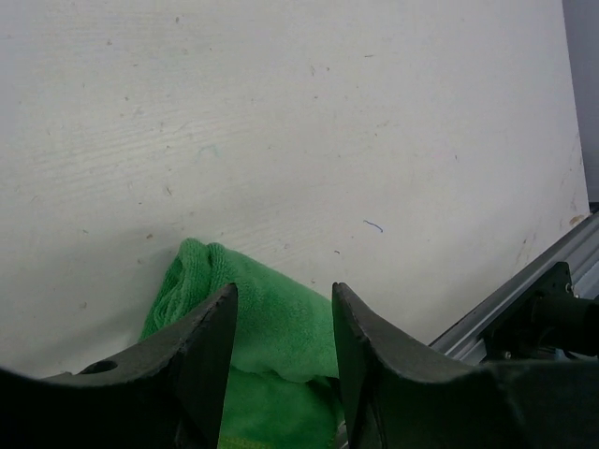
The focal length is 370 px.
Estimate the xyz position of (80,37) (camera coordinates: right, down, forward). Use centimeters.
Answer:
(-12.2, -10.3, 19.5)

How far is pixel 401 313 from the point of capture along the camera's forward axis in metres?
0.33

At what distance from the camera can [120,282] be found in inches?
8.14

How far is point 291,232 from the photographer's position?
26.9 cm

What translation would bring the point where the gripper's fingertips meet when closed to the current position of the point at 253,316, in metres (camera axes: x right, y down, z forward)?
(-0.020, 0.024, 0.050)

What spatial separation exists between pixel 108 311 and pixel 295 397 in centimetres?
13.2

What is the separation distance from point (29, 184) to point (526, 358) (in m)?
0.50

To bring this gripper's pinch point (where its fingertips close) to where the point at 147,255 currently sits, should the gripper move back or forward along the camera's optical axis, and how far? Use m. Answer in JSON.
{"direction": "forward", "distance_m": 0.066}

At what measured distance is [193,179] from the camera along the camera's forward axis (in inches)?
9.02

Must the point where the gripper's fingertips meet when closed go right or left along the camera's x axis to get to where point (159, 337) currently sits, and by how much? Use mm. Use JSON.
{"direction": "left", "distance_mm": 28}

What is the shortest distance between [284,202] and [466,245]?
0.23 m

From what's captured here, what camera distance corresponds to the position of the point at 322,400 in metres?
0.26

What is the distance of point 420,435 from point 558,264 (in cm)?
54.1

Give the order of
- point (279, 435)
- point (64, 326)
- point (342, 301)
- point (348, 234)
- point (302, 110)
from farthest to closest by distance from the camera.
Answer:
1. point (348, 234)
2. point (302, 110)
3. point (279, 435)
4. point (64, 326)
5. point (342, 301)

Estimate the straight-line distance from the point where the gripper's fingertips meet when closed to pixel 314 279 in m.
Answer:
0.13

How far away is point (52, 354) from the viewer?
190 millimetres

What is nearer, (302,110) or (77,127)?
(77,127)

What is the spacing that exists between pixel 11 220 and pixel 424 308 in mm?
323

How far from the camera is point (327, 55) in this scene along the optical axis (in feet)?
0.94

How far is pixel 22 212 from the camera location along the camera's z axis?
18.2cm

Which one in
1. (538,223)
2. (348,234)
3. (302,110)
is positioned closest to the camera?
(302,110)

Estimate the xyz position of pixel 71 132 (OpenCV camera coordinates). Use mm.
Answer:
(-126, -51, 194)

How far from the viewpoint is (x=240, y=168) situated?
24.6 centimetres

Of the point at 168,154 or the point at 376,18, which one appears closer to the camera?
the point at 168,154

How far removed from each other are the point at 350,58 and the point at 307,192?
0.12 m

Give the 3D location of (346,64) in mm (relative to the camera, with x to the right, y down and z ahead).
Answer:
(34, -133, 296)
